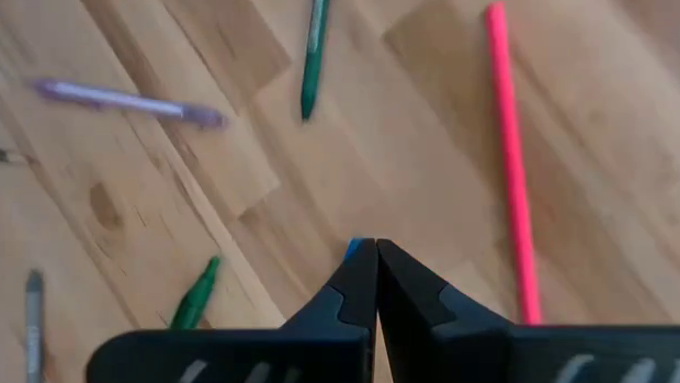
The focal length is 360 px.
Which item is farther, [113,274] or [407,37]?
[113,274]

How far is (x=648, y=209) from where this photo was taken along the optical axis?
158 mm

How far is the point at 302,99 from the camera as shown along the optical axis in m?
0.190

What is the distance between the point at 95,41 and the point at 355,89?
0.563 ft

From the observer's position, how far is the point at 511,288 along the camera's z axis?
17.3 cm

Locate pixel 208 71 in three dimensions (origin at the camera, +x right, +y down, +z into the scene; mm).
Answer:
(-76, -70, 208)

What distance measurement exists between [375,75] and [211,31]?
0.101 metres

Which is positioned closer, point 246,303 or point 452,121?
point 452,121

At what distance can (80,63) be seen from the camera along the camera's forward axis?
0.749 ft

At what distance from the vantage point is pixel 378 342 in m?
0.189

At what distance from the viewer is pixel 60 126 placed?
23.4 centimetres

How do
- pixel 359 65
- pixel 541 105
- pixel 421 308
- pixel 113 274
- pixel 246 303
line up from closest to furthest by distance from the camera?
pixel 421 308 → pixel 541 105 → pixel 359 65 → pixel 246 303 → pixel 113 274

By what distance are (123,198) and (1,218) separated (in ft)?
0.337

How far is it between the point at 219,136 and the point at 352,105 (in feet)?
0.262

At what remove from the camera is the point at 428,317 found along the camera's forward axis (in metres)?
0.061

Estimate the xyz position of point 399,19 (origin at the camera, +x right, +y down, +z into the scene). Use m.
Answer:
(0.031, -0.088, 0.181)

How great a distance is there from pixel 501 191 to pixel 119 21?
0.245m

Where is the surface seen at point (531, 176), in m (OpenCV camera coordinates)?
(0.093, -0.007, 0.169)

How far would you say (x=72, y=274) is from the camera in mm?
236

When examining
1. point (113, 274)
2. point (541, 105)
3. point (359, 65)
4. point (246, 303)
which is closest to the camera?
point (541, 105)

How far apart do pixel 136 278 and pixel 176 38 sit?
14.9 cm

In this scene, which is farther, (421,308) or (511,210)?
(511,210)

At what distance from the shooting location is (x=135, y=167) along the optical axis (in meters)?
0.221
